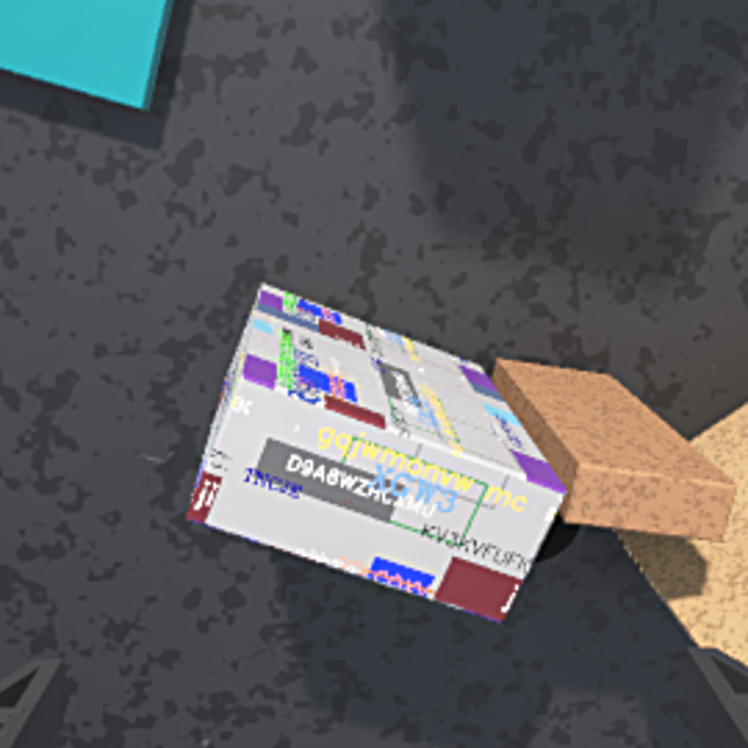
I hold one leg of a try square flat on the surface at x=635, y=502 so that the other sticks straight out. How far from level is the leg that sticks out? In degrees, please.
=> 90°
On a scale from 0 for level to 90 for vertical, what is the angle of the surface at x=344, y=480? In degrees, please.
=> 0°
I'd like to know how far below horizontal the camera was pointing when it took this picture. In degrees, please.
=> 73°
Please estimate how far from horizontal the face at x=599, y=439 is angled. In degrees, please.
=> 90°
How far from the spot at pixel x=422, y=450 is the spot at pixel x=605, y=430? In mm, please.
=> 66 mm
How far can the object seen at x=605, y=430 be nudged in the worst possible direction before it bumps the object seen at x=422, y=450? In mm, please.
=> 5 mm
